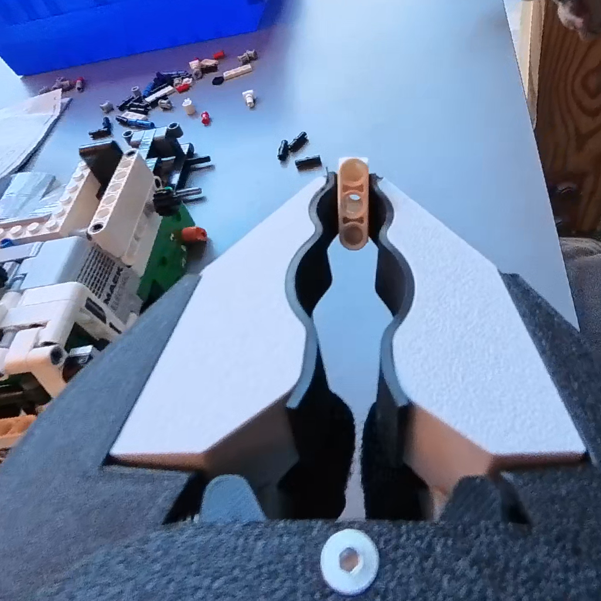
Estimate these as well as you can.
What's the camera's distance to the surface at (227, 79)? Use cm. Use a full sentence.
Relative to the camera, the surface at (227, 79) sits at a depth of 38.5 centimetres.

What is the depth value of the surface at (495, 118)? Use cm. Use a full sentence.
Seen from the camera, the surface at (495, 118) lies at a depth of 26.5 centimetres.

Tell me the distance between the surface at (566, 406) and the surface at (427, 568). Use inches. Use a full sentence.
In the real scene, the surface at (566, 406) and the surface at (427, 568) are separated by 1.3 inches, point to point.

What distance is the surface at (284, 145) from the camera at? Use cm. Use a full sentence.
Relative to the camera, the surface at (284, 145) sits at a depth of 29.7 centimetres.

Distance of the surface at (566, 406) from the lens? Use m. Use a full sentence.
The surface at (566, 406) is at a depth of 0.069 metres.

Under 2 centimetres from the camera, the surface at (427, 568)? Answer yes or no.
no

